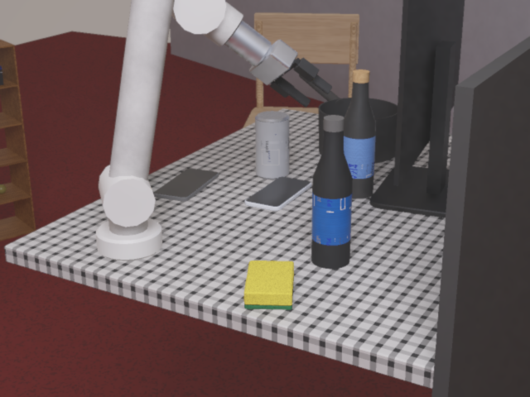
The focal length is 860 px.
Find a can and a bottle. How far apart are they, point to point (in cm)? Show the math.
Can: pixel (272, 145), depth ≈ 164.8 cm
Bottle: pixel (360, 136), depth ≈ 153.7 cm
Gap across the image ≈ 15.7 cm
Depth gap = 164.8 − 153.7 = 11.1 cm
Distance = √(gap across the image² + depth gap²) = √(15.7² + 11.1²) = 19.2 cm
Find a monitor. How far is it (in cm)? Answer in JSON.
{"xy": [424, 107], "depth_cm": 146.0}
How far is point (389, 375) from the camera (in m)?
1.097
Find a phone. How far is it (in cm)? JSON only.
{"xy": [277, 193], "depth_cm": 158.7}
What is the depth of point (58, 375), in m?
2.580
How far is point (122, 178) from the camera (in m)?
1.310
